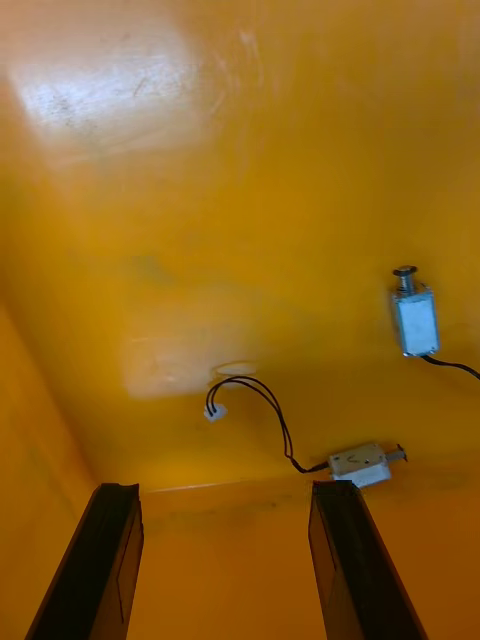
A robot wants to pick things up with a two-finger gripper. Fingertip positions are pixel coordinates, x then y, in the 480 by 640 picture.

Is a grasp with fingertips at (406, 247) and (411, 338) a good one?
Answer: No

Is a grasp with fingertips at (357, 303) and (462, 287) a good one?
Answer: Yes

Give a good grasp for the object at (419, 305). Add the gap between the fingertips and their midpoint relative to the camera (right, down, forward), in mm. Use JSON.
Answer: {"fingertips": [[355, 319], [464, 293]], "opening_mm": 34, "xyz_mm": [57, -1, 124]}

